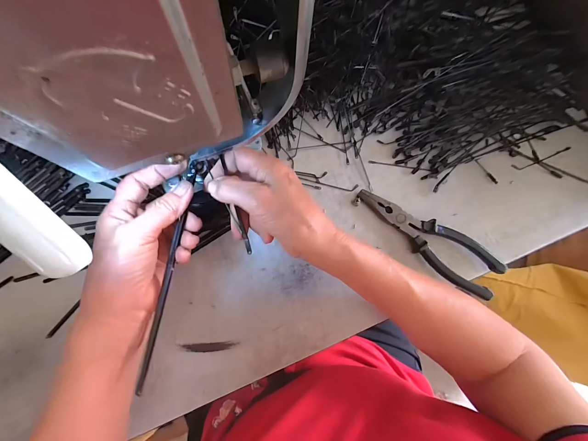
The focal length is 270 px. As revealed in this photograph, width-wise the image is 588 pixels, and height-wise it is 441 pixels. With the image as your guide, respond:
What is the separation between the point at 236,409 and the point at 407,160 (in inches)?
14.64

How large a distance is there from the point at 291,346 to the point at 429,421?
0.447 feet

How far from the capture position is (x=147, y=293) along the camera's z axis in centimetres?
20.6

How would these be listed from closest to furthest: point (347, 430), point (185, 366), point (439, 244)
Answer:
point (347, 430), point (185, 366), point (439, 244)

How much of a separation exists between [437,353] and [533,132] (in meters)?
0.318

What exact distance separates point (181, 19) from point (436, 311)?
256 mm

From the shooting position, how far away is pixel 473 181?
1.088ft

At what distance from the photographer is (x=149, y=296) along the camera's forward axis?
0.681 ft

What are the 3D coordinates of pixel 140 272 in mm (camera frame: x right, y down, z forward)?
(-114, 38, 198)

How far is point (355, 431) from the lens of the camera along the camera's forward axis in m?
0.219

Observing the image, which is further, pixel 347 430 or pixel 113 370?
pixel 347 430

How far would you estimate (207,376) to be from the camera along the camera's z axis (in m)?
0.276

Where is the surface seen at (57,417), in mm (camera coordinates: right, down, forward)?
(-162, 135, 183)

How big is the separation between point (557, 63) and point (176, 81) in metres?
0.497

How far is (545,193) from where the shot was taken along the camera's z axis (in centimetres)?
33.5

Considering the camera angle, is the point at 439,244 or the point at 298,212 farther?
the point at 439,244

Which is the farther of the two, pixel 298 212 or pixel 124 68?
pixel 298 212

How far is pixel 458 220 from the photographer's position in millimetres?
324

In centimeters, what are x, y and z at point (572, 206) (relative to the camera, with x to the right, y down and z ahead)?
(35.1, -1.7, 33.6)

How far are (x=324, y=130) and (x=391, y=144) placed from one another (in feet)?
0.275

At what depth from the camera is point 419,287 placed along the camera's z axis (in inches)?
8.96

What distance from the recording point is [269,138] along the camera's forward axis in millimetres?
317

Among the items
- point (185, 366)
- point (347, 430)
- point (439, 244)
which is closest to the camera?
point (347, 430)
